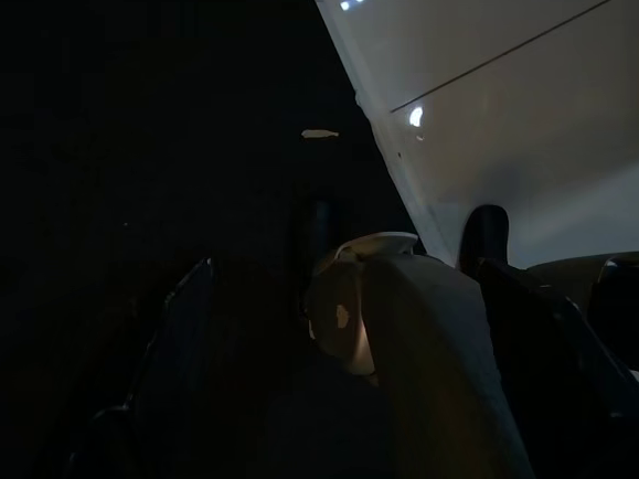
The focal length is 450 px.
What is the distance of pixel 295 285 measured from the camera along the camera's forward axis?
63.4 centimetres

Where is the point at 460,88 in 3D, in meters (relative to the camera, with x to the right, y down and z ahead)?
(0.208, -0.222, 0.656)

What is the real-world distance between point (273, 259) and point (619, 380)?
0.568 metres

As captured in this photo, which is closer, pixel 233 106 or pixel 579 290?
pixel 579 290

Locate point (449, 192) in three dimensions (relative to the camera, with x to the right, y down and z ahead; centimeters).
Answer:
(19.5, -7.0, 67.1)

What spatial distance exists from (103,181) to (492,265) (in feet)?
1.904

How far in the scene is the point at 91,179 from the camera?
0.577m

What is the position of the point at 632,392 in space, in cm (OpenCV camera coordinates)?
(4.7, 2.3, 6.7)

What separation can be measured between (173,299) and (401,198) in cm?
59.4

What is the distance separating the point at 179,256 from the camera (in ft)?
1.981

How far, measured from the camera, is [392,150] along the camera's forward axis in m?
0.646

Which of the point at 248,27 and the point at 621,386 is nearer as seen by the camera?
the point at 621,386

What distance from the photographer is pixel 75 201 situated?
1.891ft

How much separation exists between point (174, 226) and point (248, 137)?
156 millimetres

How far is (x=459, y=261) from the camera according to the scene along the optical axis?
67.5 cm

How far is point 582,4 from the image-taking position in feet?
2.288

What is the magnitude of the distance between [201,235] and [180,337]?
0.538 meters

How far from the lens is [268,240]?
0.623 metres

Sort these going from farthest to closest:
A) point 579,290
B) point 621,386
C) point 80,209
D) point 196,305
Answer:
point 80,209, point 579,290, point 196,305, point 621,386

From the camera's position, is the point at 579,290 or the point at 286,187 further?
the point at 286,187

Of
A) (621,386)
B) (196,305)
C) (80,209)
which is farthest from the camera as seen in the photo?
(80,209)

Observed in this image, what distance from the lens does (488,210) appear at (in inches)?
27.37

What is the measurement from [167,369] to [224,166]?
55.0 centimetres
